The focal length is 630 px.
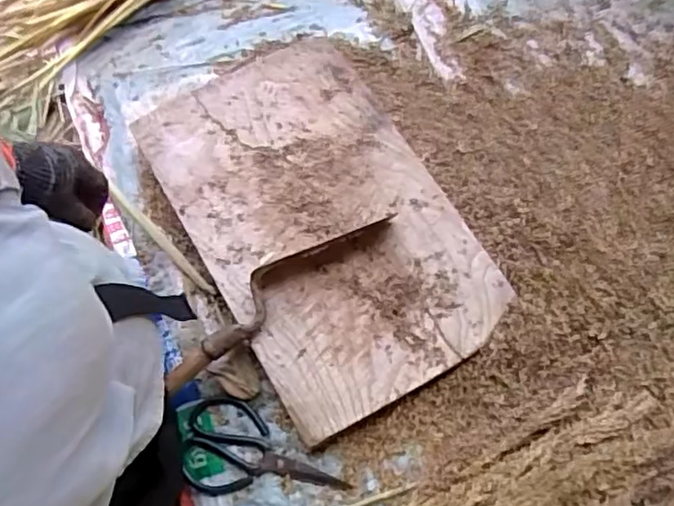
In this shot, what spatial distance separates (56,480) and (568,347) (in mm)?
601

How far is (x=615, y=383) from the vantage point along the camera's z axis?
2.418 feet

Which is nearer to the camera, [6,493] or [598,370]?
[6,493]

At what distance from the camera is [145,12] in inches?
37.77

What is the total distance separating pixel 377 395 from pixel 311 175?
0.29m

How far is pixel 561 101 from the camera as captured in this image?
0.88 metres

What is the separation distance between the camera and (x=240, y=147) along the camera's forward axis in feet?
2.70

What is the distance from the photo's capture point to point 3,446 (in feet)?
0.86

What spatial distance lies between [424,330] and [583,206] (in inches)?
10.51

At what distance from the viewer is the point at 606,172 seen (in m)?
0.83

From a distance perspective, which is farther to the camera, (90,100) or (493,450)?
(90,100)

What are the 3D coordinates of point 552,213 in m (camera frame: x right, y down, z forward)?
(0.268, -0.049, 0.784)

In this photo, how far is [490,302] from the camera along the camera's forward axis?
0.74 metres

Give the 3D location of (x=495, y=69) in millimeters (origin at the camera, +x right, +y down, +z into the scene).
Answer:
(228, -263, 905)

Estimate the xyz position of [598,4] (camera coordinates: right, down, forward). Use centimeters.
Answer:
(39.2, -37.3, 94.3)

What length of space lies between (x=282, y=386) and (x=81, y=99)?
0.53m

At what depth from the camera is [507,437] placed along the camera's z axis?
69.0 cm

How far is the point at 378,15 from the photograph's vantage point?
94.4 cm

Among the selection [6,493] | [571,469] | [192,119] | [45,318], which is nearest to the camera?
[6,493]

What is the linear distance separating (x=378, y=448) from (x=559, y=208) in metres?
0.37

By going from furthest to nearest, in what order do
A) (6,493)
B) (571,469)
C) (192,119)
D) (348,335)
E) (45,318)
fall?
(192,119), (348,335), (571,469), (45,318), (6,493)

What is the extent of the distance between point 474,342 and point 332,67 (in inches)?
16.33

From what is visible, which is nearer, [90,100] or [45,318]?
[45,318]
